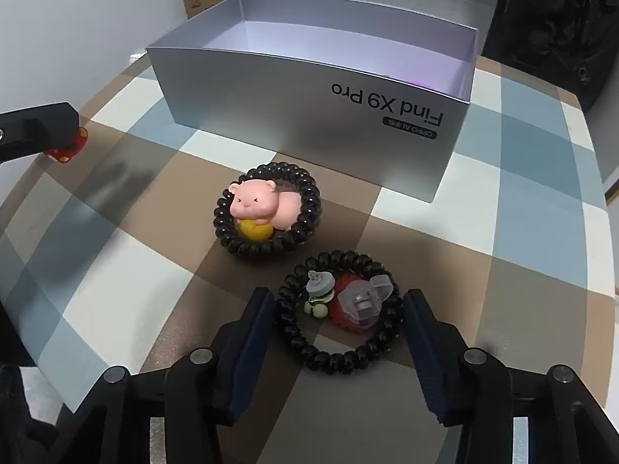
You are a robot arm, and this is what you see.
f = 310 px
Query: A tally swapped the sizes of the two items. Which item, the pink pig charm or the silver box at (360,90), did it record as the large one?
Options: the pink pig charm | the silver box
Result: the pink pig charm
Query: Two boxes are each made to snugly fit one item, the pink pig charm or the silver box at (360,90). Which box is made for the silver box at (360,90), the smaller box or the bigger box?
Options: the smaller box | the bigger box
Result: the bigger box
